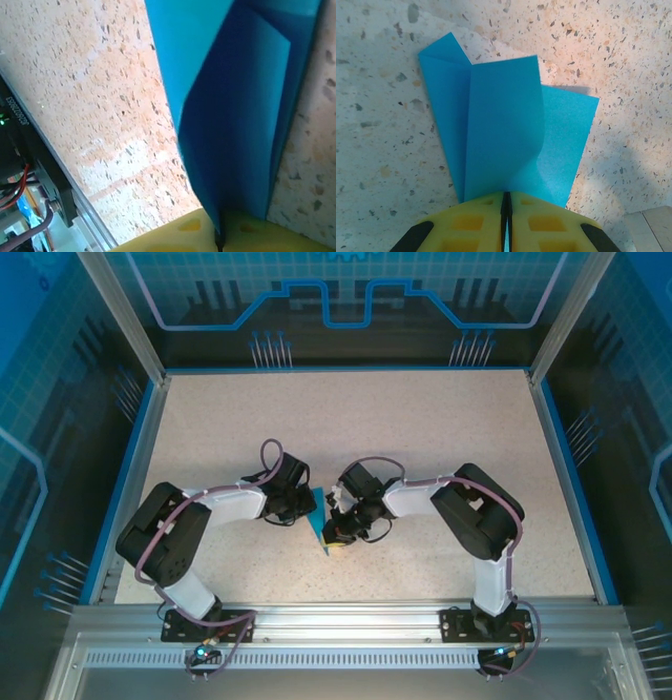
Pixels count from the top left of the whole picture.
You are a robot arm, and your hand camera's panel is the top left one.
**What about the plane seen at (x=224, y=10), within 10 centimeters of the jaw tips? (Y/N)**
Y

